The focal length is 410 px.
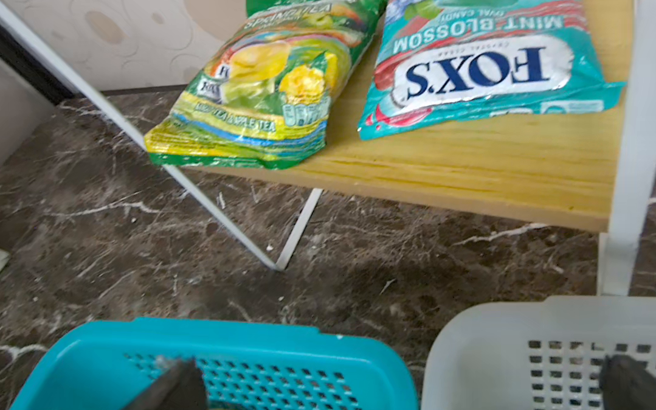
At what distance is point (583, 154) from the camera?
0.17m

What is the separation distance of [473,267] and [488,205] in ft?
0.56

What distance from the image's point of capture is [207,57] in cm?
67.8

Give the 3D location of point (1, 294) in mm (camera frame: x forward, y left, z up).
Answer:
(575, 372, -90)

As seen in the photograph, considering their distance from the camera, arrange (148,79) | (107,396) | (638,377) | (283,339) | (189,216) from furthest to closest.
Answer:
(148,79)
(189,216)
(107,396)
(283,339)
(638,377)

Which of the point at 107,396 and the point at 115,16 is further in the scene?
the point at 115,16

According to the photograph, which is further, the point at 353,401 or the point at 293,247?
the point at 293,247

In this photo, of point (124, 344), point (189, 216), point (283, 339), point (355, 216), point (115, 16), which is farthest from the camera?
point (115, 16)

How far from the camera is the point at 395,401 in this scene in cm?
21.1

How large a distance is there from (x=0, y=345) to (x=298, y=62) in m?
0.48

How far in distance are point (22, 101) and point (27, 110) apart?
0.02 metres

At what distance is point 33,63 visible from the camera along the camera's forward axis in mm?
822

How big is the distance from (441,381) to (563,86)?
0.15 meters

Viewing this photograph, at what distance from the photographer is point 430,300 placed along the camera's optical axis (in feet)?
1.12

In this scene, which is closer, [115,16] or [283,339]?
[283,339]

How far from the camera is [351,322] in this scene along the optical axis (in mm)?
364

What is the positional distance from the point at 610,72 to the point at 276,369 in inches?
9.92

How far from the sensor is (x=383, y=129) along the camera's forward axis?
0.22 metres

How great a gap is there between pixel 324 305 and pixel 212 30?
444 mm

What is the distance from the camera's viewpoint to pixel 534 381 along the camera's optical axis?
227 millimetres

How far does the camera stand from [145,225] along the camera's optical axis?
54.1cm

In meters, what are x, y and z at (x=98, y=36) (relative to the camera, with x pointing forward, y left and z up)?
(0.727, 0.371, 0.266)

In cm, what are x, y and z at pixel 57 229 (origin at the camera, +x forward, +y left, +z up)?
(60.7, 33.8, -2.2)
